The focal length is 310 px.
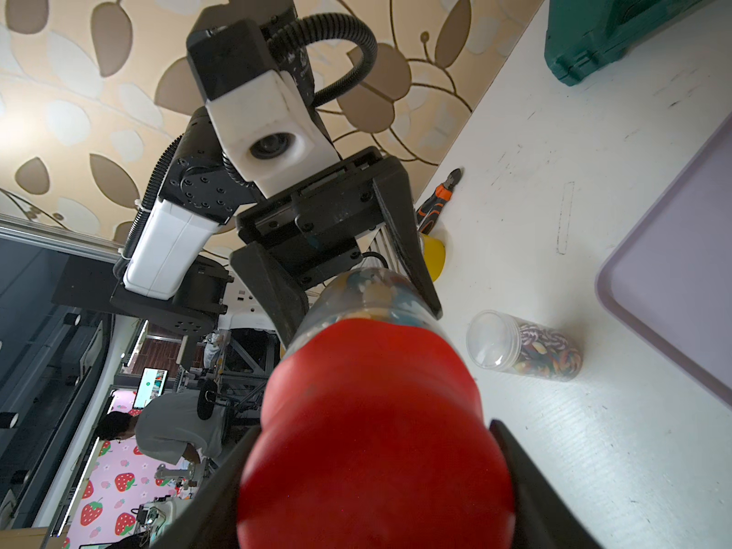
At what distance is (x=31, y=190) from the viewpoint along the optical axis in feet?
2.094

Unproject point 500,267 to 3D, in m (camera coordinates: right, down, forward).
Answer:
(0.197, -0.009, 0.452)

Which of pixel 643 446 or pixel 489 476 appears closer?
pixel 489 476

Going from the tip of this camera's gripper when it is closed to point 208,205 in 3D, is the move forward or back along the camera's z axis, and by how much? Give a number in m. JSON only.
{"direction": "forward", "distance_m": 0.182}

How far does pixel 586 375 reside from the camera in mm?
323

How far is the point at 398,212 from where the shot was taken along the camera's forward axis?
0.179 meters

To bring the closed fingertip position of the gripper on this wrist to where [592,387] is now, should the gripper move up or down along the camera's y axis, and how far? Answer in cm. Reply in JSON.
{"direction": "down", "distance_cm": 5.9}

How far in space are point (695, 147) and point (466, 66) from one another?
1.413ft

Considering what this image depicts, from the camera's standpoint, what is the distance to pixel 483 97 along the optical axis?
57.5 cm

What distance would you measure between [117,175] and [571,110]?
827 millimetres

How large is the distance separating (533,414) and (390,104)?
22.23 inches

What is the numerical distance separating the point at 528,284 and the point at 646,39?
0.940 ft

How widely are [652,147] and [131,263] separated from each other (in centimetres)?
56.5

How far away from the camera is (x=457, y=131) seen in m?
0.678

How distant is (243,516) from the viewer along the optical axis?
64 millimetres

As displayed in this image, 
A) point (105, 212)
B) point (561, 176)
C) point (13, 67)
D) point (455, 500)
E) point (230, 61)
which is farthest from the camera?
point (105, 212)

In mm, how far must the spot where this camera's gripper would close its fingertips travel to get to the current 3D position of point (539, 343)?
263

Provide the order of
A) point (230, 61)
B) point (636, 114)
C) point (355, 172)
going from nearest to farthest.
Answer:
point (230, 61), point (355, 172), point (636, 114)

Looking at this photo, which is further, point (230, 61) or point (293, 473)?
point (230, 61)

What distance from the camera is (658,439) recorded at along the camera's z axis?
0.266 metres

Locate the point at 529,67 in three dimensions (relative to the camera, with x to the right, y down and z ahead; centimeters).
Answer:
(26.3, -31.2, 48.9)

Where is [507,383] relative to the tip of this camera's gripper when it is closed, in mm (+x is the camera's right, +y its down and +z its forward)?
(183, 82, 304)

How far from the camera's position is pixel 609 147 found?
35.3 cm

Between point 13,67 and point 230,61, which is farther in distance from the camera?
point 13,67

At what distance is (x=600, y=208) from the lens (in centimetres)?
34.7

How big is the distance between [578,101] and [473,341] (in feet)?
1.102

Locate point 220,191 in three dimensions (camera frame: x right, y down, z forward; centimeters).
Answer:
(-12.6, -6.8, 26.6)
